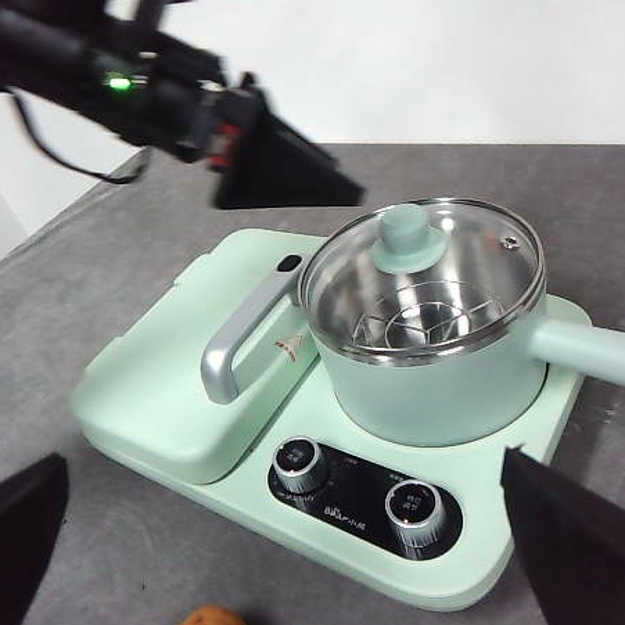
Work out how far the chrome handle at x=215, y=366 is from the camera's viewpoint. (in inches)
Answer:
17.2
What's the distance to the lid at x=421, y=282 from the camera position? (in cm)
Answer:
40.6
